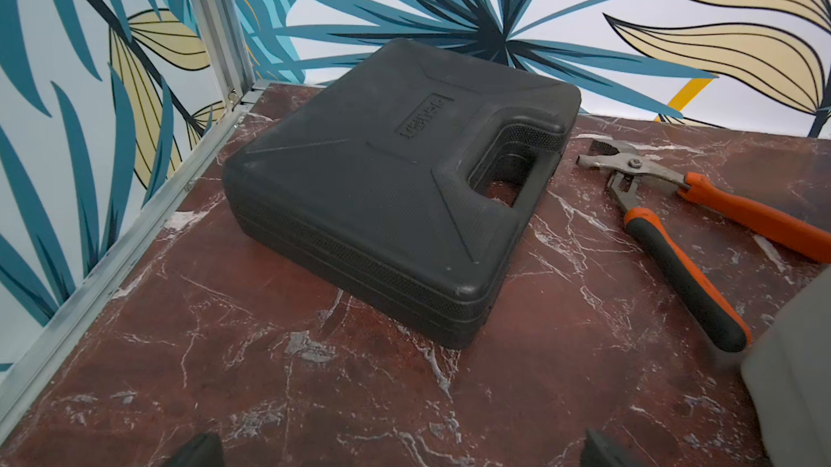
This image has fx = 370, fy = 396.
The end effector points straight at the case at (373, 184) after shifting 14mm left and 13mm up.
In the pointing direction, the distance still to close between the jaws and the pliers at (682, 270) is 148mm.
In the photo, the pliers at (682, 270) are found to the right of the gripper.
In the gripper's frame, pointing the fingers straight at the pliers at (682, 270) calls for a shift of 190mm right and 42mm down.
